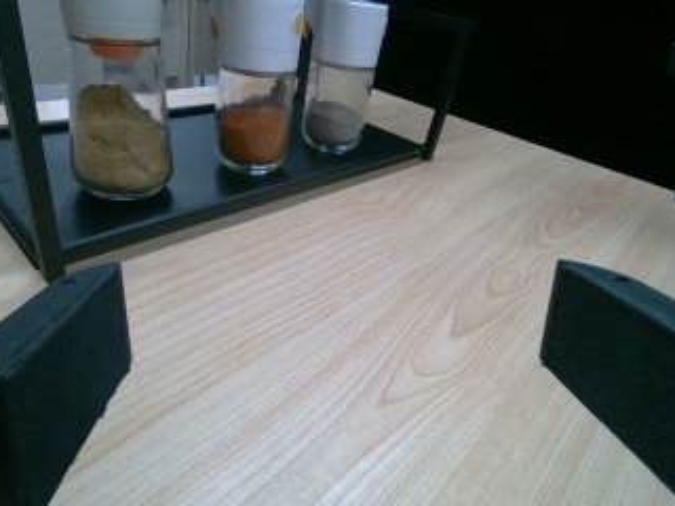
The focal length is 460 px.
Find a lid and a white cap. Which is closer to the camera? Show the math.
Lid: pixel (121, 20), depth ≈ 27.3 cm
White cap: pixel (258, 26), depth ≈ 34.6 cm
Comparison: 27.3 < 34.6
Closer to the camera: lid
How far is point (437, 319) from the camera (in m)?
0.293
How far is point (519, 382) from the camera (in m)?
0.255
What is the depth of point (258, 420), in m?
0.212
